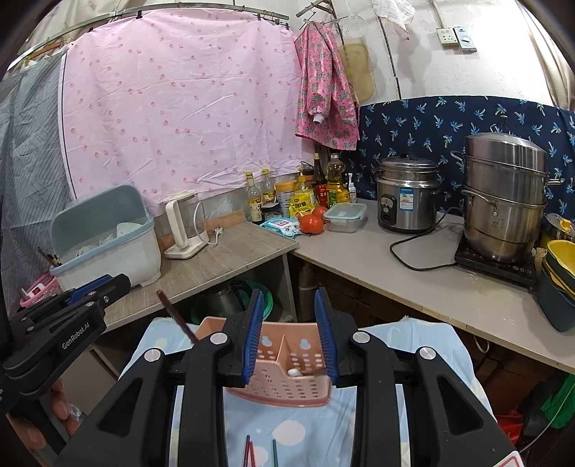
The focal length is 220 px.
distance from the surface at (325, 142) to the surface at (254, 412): 1.147 m
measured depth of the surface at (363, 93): 0.971 m
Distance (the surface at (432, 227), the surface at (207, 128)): 0.988 m
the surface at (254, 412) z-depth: 0.288 m
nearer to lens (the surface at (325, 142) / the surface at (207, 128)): the surface at (207, 128)
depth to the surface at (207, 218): 0.953 m
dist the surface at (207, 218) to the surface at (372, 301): 0.756 m
